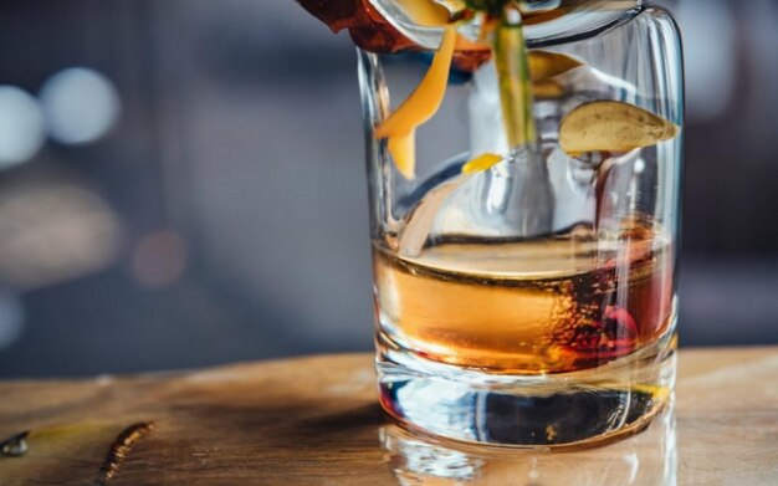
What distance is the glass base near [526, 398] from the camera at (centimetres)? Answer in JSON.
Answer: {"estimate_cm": 38}
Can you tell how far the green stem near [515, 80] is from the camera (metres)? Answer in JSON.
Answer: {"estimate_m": 0.36}
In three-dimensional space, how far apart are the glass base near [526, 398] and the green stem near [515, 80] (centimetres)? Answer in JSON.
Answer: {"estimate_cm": 8}
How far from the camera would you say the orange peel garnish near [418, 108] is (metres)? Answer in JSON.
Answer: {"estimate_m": 0.38}
